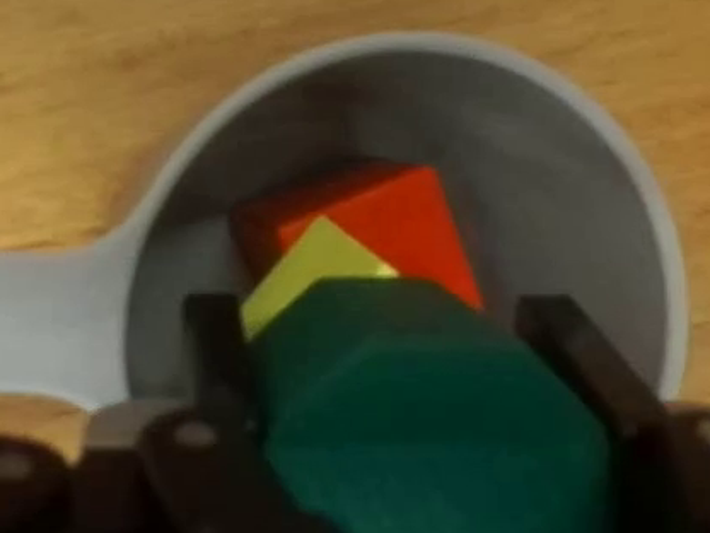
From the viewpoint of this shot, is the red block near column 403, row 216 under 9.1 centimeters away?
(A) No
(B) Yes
(A) No
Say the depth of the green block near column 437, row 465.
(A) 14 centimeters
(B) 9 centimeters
(A) 14 centimeters
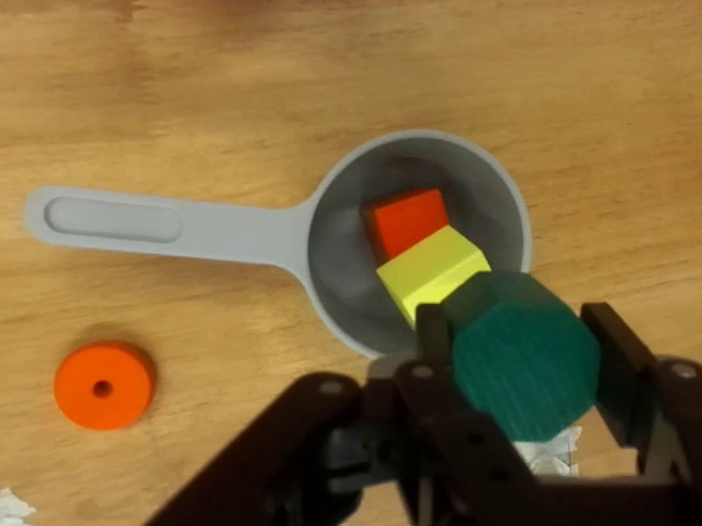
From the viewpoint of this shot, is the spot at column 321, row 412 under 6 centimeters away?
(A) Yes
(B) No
(B) No
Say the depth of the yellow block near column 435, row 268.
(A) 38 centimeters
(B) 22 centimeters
(B) 22 centimeters
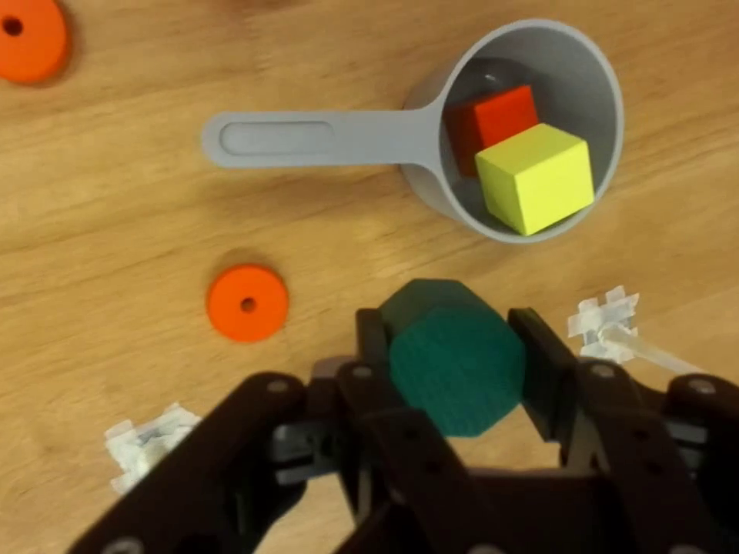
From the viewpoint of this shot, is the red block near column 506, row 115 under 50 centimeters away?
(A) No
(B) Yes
(B) Yes
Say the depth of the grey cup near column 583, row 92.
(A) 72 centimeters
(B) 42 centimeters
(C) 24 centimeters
(C) 24 centimeters
